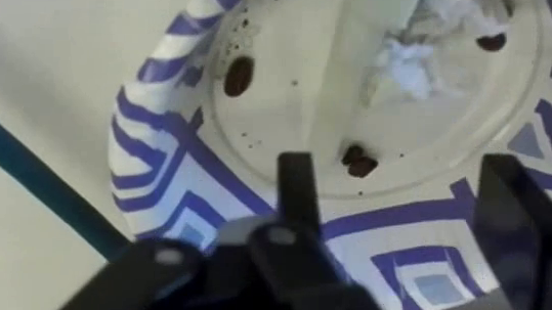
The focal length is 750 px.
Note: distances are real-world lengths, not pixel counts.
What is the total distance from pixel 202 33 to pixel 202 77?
0.043m

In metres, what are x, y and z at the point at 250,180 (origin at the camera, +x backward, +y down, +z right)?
(-0.241, 0.008, -0.008)

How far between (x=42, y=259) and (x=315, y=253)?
160 mm

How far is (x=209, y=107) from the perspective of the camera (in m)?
0.218

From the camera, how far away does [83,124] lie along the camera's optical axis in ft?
0.711

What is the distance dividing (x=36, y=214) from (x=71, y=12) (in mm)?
79

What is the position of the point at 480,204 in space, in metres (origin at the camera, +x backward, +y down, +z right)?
(-0.170, 0.011, 0.046)

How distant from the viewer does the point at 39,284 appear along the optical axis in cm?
26.6

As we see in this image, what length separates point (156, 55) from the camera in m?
0.164

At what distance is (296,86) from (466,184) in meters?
0.070

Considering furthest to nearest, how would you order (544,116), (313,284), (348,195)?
(348,195), (544,116), (313,284)

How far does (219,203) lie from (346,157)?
1.83 inches

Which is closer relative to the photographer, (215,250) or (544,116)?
(215,250)

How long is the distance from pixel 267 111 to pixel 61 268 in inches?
3.77

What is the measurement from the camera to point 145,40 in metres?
0.201

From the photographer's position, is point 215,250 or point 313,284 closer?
point 313,284

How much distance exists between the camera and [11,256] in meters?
0.253

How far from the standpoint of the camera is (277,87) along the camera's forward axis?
222 millimetres

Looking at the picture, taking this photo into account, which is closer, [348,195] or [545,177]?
[545,177]

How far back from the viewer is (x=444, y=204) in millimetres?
252

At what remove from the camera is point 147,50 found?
20.4cm

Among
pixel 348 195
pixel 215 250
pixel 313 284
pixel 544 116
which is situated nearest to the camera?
pixel 313 284

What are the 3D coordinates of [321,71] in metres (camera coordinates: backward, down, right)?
(-0.221, -0.025, 0.013)
